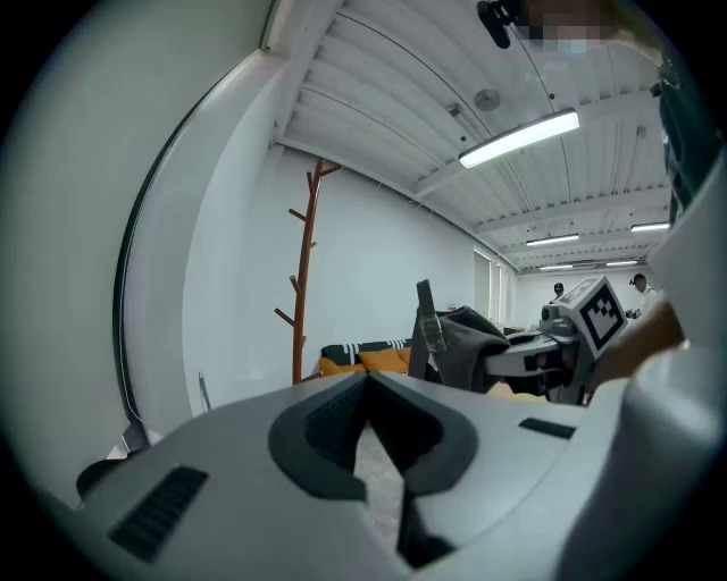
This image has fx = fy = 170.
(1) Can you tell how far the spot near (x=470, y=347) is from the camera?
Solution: 0.5ft.
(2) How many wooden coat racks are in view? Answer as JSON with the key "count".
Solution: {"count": 1}
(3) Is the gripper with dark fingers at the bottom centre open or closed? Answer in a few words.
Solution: Closed, tips together
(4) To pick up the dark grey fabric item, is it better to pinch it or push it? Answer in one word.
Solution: Pinch
